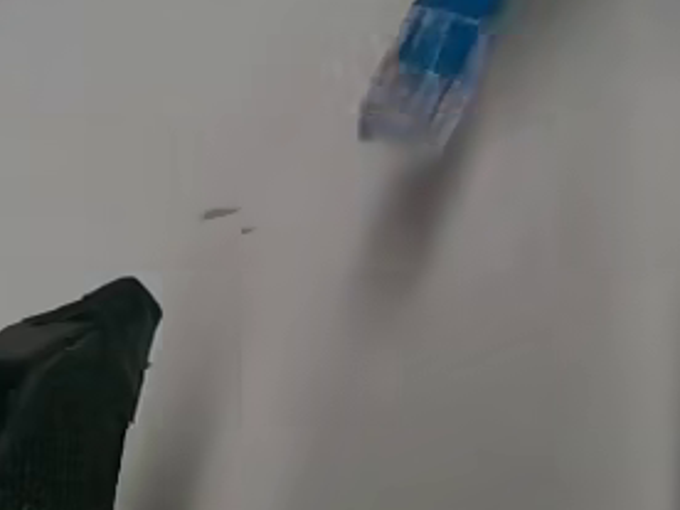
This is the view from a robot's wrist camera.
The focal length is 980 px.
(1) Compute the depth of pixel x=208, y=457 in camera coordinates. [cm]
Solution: 15.1
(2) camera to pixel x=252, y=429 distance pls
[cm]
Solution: 15.2
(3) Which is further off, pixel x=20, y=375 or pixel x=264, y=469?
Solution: pixel x=264, y=469
